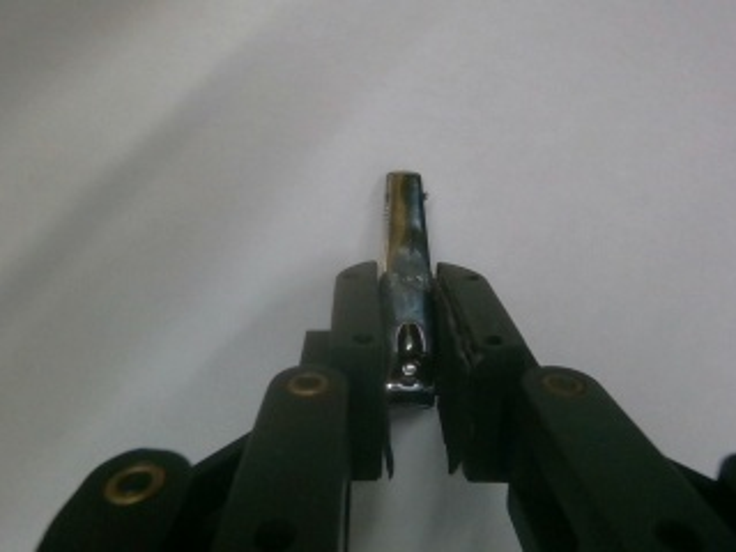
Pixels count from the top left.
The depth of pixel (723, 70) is 15.8 cm.
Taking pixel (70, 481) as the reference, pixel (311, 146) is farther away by 3.4 cm.
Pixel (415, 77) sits 14.4 cm from the camera.
